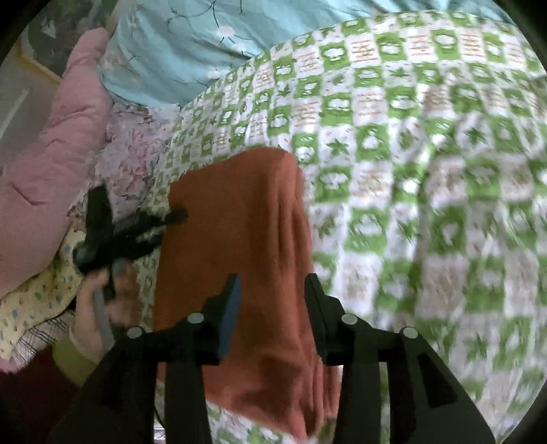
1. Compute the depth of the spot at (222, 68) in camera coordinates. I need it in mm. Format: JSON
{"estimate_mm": 339}
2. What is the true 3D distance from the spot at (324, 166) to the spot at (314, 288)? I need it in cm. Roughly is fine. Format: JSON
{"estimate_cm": 16}
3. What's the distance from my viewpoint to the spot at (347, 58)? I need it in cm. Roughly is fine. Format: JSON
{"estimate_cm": 20}
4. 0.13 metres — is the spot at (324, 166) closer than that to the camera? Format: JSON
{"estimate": false}
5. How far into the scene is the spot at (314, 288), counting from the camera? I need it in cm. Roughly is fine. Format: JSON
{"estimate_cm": 10}
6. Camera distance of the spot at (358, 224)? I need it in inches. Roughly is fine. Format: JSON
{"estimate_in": 7}
